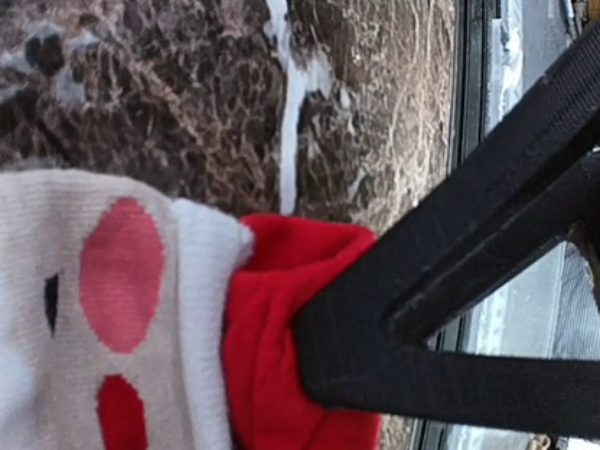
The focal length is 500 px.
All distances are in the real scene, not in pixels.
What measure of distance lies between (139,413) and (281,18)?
0.079 m

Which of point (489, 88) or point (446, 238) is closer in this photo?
point (446, 238)

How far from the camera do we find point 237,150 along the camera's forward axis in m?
0.089

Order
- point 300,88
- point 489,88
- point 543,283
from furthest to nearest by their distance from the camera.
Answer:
point 543,283 > point 489,88 > point 300,88

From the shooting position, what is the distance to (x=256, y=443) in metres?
0.073

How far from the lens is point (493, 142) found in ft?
0.221

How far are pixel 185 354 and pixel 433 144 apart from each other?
0.127 m

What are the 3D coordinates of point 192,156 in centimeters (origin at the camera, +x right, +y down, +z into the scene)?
(-1.8, -1.1, 8.1)

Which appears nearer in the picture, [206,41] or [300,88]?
[206,41]

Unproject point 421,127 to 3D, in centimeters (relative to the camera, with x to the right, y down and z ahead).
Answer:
(4.1, -3.3, 16.1)

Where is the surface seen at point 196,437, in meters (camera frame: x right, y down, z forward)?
(-0.016, 0.034, 0.072)

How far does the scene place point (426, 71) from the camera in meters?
0.163

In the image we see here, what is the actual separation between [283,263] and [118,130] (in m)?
0.037

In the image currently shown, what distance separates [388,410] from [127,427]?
3.8 centimetres

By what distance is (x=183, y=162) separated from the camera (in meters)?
0.079

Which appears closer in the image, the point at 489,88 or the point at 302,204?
the point at 302,204

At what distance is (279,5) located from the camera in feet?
0.314

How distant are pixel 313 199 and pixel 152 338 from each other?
2.11 inches

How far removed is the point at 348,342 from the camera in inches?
2.86

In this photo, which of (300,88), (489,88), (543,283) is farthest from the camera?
(543,283)

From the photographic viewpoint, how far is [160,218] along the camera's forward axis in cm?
7.0

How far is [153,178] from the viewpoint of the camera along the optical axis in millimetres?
74
